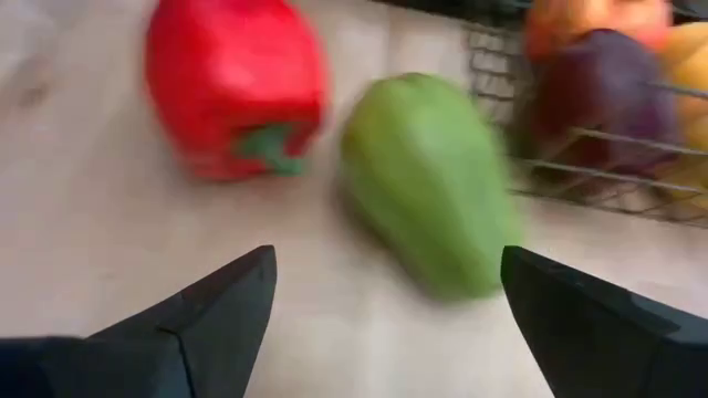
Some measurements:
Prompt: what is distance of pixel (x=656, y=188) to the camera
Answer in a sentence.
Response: I'd say 21.5 cm.

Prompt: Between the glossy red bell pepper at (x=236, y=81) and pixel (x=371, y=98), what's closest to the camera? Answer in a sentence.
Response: That's the glossy red bell pepper at (x=236, y=81).

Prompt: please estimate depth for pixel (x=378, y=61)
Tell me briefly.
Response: Maybe 24.0 cm.

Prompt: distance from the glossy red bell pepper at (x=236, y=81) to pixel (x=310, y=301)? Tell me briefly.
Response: roughly 9.0 cm

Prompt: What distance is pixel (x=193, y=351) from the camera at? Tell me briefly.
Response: Looks like 6.0 cm.

